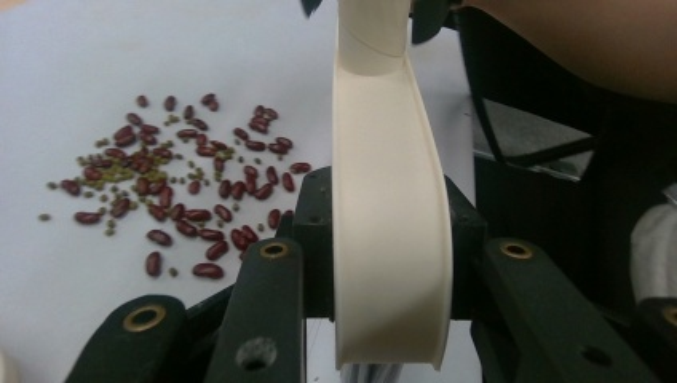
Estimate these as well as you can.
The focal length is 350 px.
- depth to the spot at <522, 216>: 32.1cm.
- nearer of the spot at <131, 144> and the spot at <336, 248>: The spot at <336, 248>.
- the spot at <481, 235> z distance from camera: 7.8cm.
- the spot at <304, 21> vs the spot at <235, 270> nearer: The spot at <235, 270>.
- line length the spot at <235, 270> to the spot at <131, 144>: 13.9cm.
